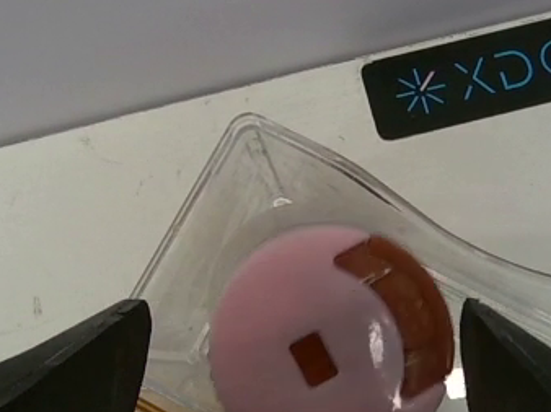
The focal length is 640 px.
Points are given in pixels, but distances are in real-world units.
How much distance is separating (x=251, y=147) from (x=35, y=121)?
0.278 feet

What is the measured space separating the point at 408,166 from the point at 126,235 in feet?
0.363

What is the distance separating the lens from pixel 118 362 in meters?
0.132

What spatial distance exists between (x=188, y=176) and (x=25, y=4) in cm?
8.3

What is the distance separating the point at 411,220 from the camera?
233mm

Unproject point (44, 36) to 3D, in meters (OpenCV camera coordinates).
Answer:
(-0.073, -0.054, 0.213)

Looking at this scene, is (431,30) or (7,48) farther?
(431,30)

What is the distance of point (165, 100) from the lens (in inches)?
10.36

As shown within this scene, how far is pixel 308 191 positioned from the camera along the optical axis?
241 mm

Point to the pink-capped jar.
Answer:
(313,367)

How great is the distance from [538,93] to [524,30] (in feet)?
0.091

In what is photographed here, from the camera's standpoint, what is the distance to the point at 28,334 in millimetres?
243

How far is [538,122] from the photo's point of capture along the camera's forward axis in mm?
240

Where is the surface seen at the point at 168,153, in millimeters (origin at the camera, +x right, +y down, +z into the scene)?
(-41, -20, 256)

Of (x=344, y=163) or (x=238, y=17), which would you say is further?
(x=344, y=163)

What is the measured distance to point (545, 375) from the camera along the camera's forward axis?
0.309 ft

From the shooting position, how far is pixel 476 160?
0.239 m
